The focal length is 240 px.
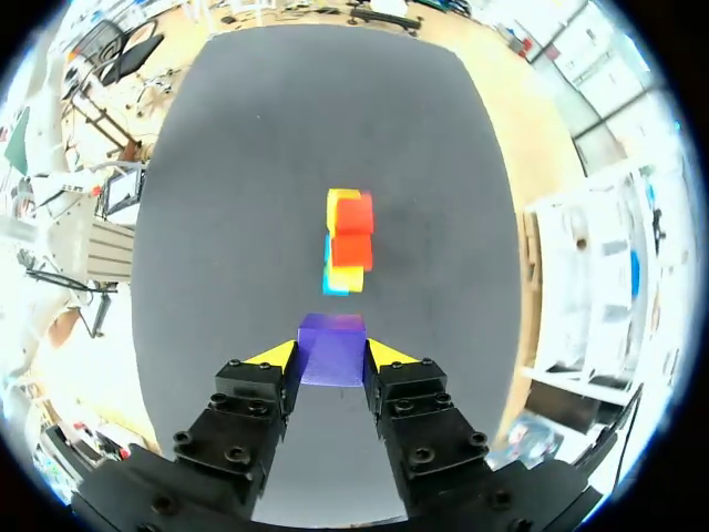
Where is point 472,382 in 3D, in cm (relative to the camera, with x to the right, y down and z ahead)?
(22.2, 20.9, 30.7)

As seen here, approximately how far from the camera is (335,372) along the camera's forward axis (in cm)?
10.4

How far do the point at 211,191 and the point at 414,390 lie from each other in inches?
13.48

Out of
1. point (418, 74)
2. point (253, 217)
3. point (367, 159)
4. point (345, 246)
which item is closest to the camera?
point (345, 246)

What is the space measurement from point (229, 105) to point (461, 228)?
17.38 inches

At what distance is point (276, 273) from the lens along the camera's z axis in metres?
0.29

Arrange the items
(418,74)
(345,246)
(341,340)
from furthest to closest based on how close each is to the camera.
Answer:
1. (418,74)
2. (345,246)
3. (341,340)

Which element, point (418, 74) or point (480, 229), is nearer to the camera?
point (480, 229)

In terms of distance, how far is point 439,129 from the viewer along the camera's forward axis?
34.7 cm

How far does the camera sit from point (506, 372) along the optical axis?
0.31 meters

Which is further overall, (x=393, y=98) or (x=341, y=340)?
(x=393, y=98)

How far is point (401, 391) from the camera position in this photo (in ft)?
0.23

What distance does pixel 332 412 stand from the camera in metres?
0.28

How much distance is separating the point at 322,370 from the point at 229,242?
0.24 meters

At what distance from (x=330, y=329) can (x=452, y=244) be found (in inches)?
11.24

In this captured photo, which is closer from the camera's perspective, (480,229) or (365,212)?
(365,212)

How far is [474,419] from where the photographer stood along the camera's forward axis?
0.985 ft

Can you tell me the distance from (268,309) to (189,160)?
10.59 inches

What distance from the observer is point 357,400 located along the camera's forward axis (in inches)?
11.26

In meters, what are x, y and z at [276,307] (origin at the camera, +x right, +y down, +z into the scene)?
(-0.081, 0.063, 0.289)

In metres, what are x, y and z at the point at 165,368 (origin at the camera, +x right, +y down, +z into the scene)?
(-0.268, 0.169, 0.256)

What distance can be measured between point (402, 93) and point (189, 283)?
47.9 cm

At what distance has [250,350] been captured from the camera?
0.28 m
